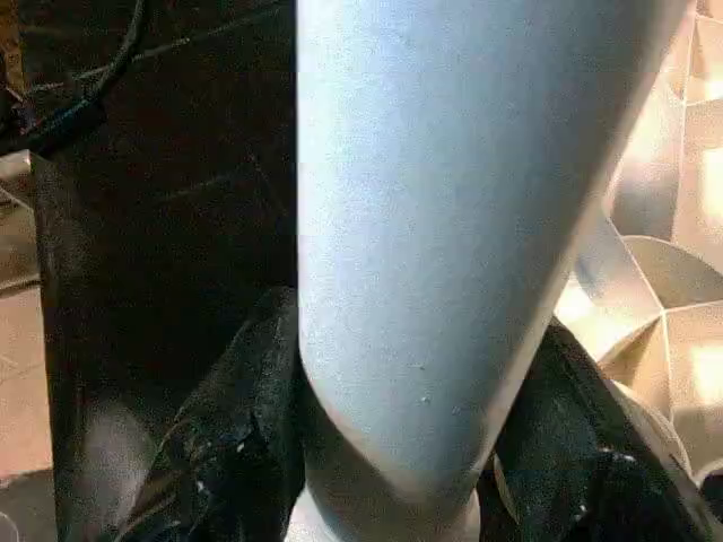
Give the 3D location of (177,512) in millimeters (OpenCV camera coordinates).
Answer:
(-22, 29, 53)

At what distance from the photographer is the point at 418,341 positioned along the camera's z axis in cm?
6.3

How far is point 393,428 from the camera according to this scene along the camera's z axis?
7.2 cm

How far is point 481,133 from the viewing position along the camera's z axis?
1.90 inches

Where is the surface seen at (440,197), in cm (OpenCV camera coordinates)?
(0.9, -0.9, 5.2)

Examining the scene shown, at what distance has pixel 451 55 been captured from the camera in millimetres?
45

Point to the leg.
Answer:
[440,227]

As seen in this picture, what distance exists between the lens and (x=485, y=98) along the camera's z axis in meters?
0.046

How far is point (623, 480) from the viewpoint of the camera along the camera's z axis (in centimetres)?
6.0

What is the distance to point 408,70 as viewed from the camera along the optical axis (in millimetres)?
47

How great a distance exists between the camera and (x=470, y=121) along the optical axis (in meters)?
0.048
